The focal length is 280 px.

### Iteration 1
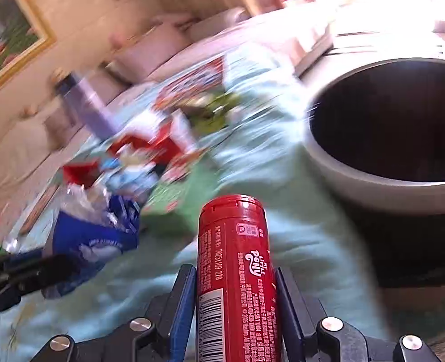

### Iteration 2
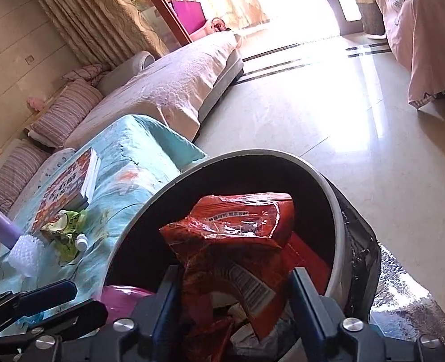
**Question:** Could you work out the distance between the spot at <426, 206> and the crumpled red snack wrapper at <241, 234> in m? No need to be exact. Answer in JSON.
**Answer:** {"result_m": 0.7}

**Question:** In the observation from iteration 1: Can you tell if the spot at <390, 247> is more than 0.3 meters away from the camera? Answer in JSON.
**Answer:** {"result": false}

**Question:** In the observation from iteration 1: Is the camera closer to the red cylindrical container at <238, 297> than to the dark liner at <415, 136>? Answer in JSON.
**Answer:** {"result": true}

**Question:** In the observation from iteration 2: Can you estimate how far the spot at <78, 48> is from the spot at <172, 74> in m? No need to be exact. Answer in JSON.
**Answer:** {"result_m": 1.9}

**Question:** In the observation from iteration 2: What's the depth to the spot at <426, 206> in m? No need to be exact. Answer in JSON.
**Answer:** {"result_m": 0.6}

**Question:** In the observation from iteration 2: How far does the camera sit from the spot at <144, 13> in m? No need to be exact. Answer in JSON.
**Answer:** {"result_m": 2.2}

